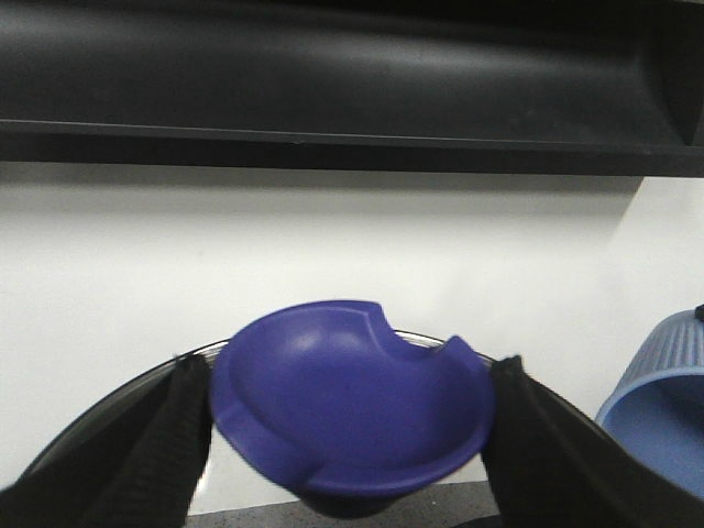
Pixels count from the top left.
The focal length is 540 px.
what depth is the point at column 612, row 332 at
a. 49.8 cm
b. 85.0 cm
a.
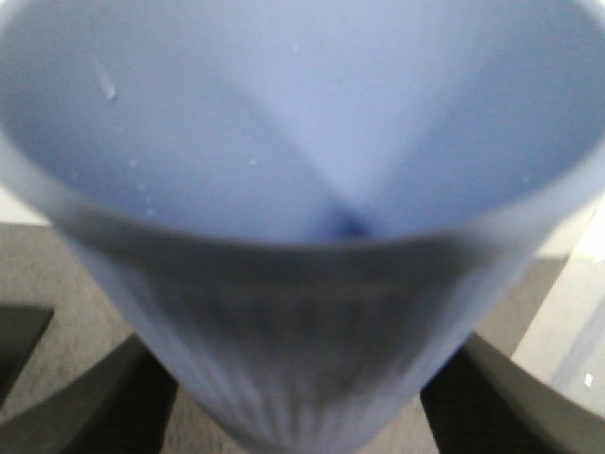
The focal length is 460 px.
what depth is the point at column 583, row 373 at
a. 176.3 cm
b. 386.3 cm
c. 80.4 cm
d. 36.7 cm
d.
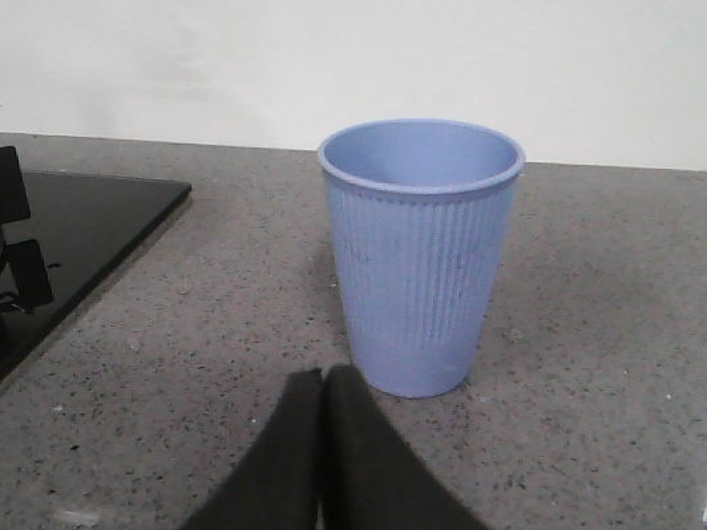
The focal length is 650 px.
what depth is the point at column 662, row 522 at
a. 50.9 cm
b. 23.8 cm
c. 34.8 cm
b.
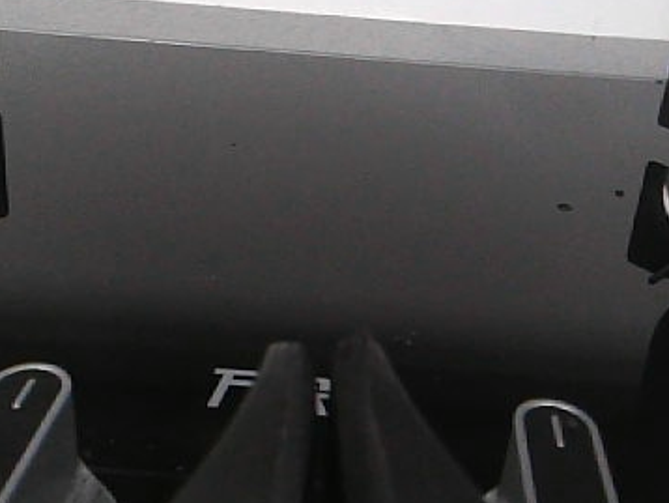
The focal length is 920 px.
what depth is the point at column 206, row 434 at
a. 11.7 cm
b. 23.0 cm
b.
